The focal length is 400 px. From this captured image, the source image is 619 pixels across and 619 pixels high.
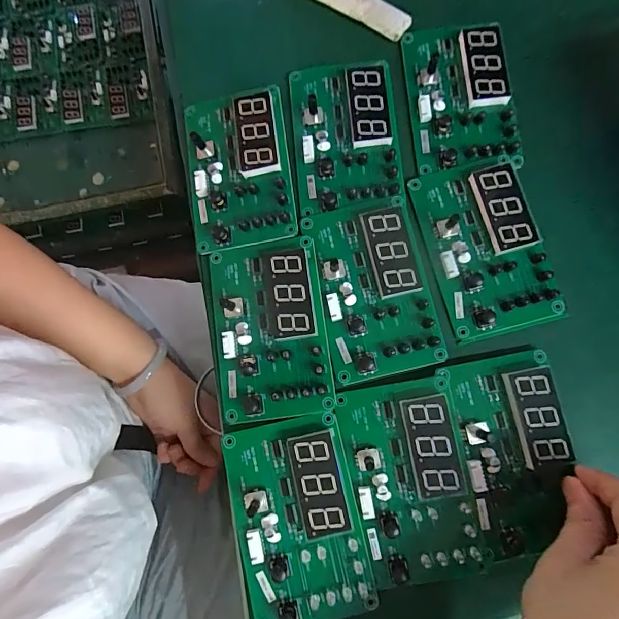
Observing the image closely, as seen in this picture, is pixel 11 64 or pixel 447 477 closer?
pixel 447 477

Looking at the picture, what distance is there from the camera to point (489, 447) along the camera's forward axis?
0.845 feet

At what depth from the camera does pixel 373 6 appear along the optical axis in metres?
0.32

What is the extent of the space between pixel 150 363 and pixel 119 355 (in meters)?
0.03

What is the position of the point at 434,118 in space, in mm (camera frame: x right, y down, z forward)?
(94, -144, 303)

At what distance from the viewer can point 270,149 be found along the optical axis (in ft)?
0.94

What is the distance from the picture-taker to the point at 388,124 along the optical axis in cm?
29.3

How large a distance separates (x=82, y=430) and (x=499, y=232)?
31.4 cm

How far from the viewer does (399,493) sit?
0.25 meters

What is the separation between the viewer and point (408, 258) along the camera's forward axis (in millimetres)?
273

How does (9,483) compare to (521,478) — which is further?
(521,478)

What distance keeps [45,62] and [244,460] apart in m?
0.82

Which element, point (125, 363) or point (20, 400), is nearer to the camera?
point (20, 400)

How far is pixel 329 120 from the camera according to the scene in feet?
1.00

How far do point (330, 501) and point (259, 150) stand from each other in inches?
9.43

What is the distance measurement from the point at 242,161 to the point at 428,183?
0.449ft

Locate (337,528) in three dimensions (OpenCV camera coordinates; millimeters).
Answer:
(17, 133, 245)

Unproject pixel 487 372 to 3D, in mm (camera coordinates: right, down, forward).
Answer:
(118, 42, 266)

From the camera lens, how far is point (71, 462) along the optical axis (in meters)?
0.26

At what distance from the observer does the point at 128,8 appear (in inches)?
28.42

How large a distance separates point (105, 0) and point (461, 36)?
0.73m

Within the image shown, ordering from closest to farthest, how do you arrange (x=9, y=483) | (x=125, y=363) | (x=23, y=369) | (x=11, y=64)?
(x=9, y=483)
(x=23, y=369)
(x=125, y=363)
(x=11, y=64)

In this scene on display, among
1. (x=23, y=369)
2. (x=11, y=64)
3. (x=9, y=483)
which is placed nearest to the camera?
(x=9, y=483)
